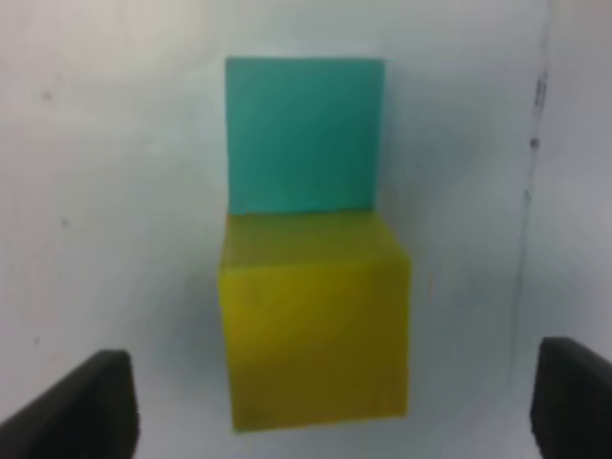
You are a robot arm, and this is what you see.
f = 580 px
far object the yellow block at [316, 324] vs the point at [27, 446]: The yellow block at [316, 324]
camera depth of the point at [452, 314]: 218 mm
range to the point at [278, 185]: 176 mm
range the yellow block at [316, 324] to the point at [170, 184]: 85 mm
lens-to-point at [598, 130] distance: 204 mm
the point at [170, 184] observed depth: 191 mm
